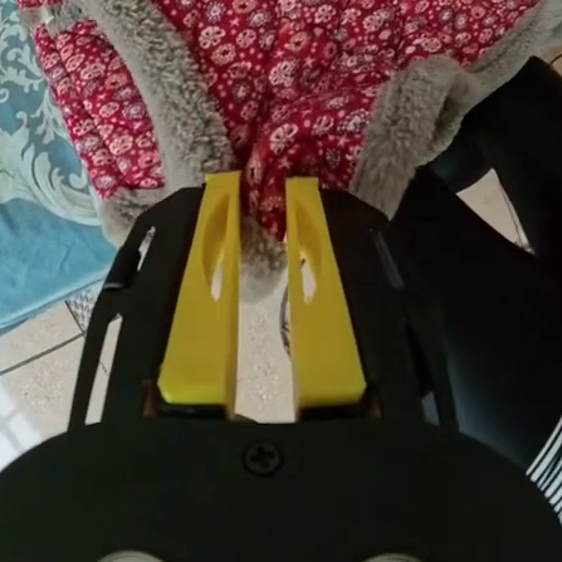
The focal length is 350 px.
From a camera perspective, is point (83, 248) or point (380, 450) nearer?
point (380, 450)

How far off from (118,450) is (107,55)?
29.1cm

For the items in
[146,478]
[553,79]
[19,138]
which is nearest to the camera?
[146,478]

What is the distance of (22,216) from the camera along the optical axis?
27.9 cm

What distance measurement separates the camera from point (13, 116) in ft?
0.850

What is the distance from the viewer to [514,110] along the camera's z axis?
39.0 centimetres

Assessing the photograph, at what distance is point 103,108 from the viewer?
0.233 meters

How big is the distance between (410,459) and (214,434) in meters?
0.033

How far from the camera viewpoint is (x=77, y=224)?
29.6cm

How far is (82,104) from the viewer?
9.34 inches

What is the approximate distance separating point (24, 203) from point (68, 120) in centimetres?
9.9

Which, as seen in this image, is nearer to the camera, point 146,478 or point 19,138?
point 146,478

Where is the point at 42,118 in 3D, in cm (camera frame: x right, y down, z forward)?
(-23.4, -14.5, 26.8)

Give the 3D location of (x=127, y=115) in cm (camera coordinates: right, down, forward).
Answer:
(-12.0, -12.4, 23.6)

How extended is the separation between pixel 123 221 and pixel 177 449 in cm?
23.3

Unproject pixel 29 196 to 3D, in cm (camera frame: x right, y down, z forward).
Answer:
(-23.9, -6.8, 27.7)

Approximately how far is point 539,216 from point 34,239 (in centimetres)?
60.0

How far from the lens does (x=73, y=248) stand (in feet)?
0.999

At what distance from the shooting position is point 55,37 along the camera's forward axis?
21.5 cm

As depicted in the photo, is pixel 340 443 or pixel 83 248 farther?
pixel 83 248

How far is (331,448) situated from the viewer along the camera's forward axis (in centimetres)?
5.7

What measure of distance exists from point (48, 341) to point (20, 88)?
0.857m

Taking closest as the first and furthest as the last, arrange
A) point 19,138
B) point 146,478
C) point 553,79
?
point 146,478 → point 19,138 → point 553,79
